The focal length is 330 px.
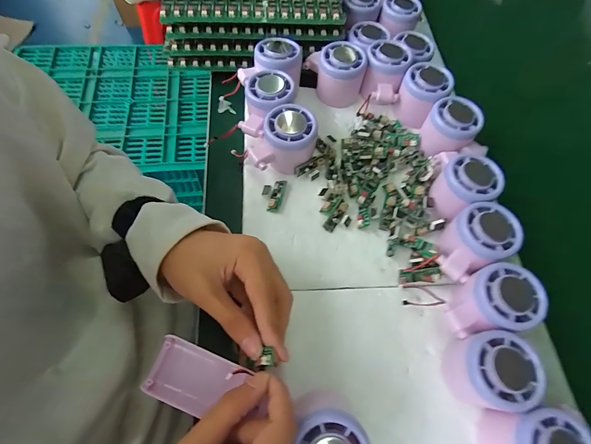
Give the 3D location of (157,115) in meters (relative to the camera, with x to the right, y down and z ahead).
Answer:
(-0.359, -0.278, 0.861)

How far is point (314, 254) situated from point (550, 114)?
103.2 cm

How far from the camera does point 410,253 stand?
1.096 feet

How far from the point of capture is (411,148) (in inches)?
15.32

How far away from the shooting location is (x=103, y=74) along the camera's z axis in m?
0.88

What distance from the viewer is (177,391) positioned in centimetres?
24.8

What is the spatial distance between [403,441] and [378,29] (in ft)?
1.53

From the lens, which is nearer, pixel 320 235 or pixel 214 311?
pixel 214 311

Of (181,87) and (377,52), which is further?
(181,87)

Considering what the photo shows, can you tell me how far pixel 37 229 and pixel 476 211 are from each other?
0.39 meters

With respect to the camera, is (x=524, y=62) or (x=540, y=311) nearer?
(x=540, y=311)

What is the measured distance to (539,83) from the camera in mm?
910

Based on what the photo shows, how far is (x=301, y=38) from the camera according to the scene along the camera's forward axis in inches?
16.66

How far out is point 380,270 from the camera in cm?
33.3

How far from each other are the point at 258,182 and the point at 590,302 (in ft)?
2.50

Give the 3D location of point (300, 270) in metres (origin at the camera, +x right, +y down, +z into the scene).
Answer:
(0.005, 0.048, 0.331)

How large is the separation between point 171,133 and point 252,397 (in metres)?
0.74

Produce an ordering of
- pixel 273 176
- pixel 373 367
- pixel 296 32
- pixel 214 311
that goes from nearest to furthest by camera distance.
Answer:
pixel 214 311 < pixel 373 367 < pixel 273 176 < pixel 296 32

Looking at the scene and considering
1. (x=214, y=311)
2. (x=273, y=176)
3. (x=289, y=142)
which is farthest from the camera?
(x=273, y=176)

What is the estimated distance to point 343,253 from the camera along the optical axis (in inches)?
13.36

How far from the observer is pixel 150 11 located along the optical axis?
99.8 centimetres

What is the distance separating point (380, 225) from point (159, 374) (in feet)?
0.80

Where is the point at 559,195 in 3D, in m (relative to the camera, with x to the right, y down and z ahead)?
(0.856, -0.087, 1.071)
